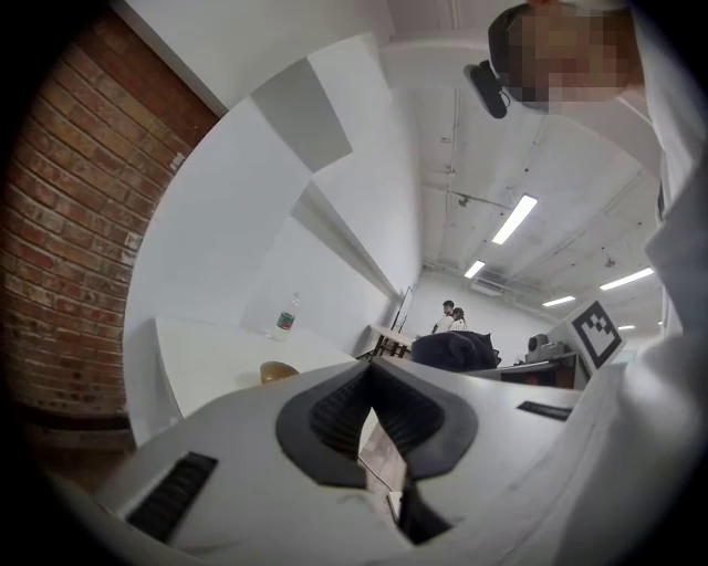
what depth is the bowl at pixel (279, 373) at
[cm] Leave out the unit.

41.6

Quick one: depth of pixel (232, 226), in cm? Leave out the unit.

48.8

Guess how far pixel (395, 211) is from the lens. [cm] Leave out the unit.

189.2

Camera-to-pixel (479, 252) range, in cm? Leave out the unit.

350.5

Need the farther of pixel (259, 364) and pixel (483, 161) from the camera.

pixel (483, 161)

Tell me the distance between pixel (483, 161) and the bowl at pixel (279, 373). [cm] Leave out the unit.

293.7

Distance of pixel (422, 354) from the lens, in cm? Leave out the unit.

15.4

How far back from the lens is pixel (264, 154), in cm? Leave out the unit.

48.8

